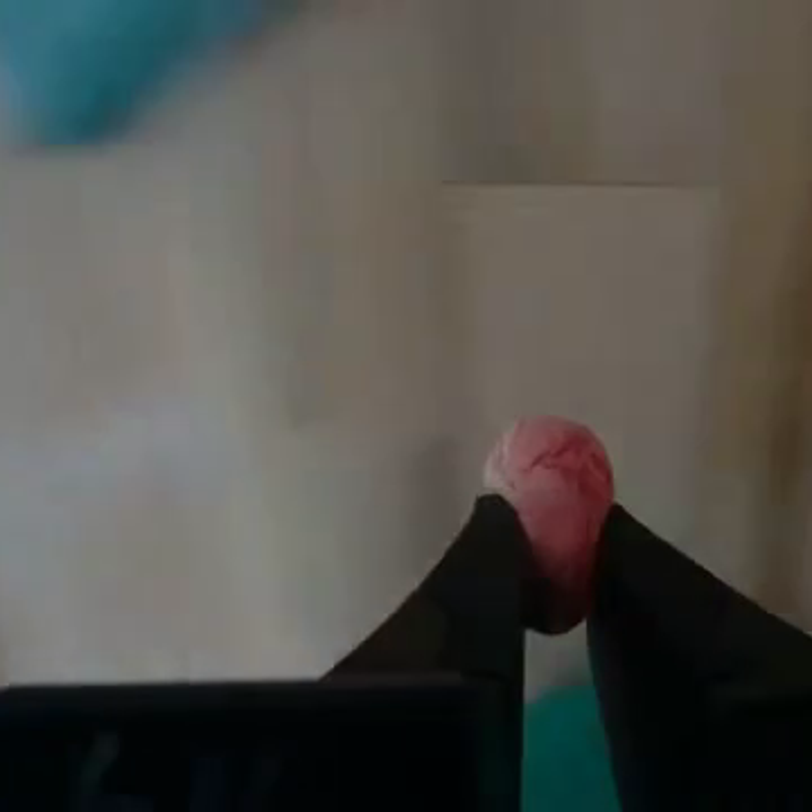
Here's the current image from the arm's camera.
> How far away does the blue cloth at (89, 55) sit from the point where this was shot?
roughly 11.8 centimeters
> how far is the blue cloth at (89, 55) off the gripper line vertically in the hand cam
7.0 centimeters up
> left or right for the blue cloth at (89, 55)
left
